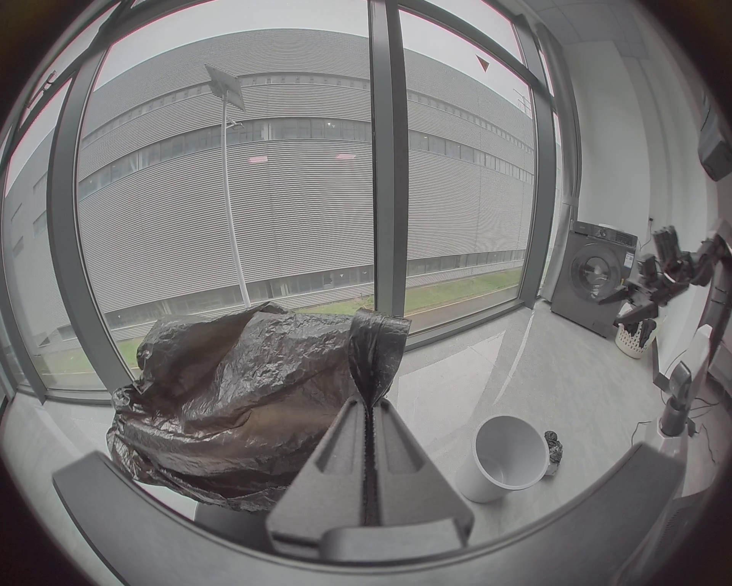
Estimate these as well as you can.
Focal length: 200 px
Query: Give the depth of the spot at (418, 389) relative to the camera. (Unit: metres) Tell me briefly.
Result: Seen from the camera, the spot at (418, 389) lies at a depth of 0.853 m.
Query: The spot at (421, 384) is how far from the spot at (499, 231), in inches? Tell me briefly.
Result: The spot at (499, 231) and the spot at (421, 384) are 43.5 in apart.
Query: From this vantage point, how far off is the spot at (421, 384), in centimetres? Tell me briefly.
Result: Looking through the camera, the spot at (421, 384) is about 88.0 cm away.
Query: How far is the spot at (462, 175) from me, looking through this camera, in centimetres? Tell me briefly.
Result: Measured from the camera, the spot at (462, 175) is 90.9 cm away.
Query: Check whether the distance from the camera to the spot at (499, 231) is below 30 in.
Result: no
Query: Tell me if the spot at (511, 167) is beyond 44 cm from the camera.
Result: yes
